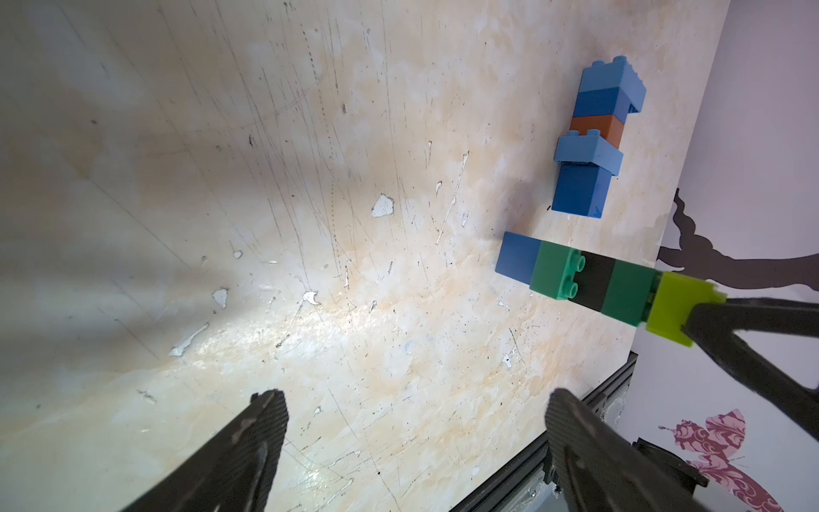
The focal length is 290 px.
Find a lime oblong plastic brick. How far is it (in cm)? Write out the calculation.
Location: (683, 292)
Opposite edges: (675, 341), (696, 278)
Size in pixels = √((696 - 675)² + (341 - 278)²) = 66 px
True size ≈ 3.1 cm
Depth = focal length · true size / size in pixels = 290 · 3.1 / 66 = 13.6 cm
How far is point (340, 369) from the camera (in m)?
0.155
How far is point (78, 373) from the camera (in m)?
0.092
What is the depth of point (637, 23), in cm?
29.4
